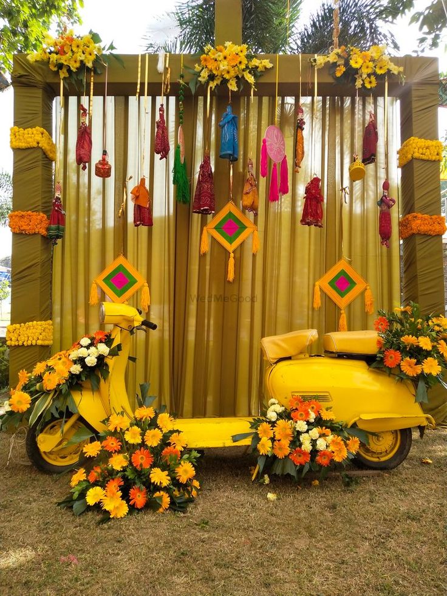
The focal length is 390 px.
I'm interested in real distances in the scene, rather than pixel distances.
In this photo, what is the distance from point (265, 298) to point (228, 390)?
0.80m

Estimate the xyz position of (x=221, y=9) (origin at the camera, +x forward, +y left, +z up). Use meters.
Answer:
(3.05, 0.02, 2.23)

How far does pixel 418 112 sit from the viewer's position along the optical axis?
297cm

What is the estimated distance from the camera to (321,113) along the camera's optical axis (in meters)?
3.23

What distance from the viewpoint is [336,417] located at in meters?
2.12

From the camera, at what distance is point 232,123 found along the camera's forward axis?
2.79 m

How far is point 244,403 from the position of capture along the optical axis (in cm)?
310

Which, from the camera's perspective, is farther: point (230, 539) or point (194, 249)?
point (194, 249)

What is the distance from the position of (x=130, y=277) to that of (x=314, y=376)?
1638mm

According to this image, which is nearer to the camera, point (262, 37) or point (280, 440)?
point (280, 440)

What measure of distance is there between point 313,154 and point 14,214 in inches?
91.5

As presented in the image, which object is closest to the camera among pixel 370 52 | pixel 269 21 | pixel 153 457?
pixel 153 457

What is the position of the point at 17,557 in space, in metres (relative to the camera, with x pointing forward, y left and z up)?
(1.40, 0.73, -0.92)

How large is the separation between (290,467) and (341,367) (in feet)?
1.97

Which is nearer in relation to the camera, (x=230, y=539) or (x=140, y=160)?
(x=230, y=539)

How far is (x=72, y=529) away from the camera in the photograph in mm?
1587

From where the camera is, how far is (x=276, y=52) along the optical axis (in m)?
5.76

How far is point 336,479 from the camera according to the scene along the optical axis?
2096mm

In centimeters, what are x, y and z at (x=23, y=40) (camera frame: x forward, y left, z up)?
(450, 228, 294)

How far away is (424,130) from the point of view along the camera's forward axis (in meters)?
2.98

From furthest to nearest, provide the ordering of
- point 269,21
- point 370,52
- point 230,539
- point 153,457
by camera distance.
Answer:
point 269,21, point 370,52, point 153,457, point 230,539

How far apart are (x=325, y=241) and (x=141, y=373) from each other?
1.83 m

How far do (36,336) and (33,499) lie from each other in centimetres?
123
